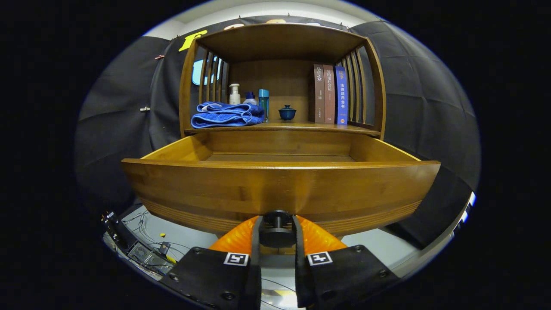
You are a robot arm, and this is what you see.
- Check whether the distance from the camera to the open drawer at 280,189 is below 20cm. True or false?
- true
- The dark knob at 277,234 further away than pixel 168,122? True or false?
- false
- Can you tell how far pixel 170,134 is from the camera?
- 92cm
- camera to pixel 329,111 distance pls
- 45cm
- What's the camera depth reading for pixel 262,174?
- 12cm
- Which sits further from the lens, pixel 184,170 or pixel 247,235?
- pixel 184,170
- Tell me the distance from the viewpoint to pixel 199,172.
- 12cm
